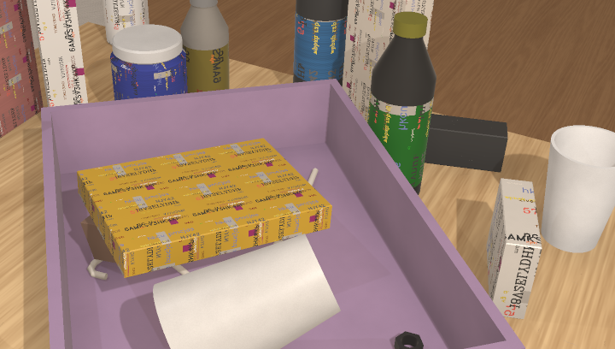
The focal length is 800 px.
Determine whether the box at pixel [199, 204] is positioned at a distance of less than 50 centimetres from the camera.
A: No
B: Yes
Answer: A
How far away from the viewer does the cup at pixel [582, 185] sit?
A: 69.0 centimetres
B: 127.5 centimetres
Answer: A
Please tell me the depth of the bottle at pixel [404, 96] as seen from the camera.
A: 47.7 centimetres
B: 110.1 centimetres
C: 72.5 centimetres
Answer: C
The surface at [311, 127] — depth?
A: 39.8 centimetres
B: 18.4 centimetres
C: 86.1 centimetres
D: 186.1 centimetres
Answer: C
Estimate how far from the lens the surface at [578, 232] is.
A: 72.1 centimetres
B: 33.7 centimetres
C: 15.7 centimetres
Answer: A
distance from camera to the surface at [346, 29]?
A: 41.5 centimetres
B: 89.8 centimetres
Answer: B
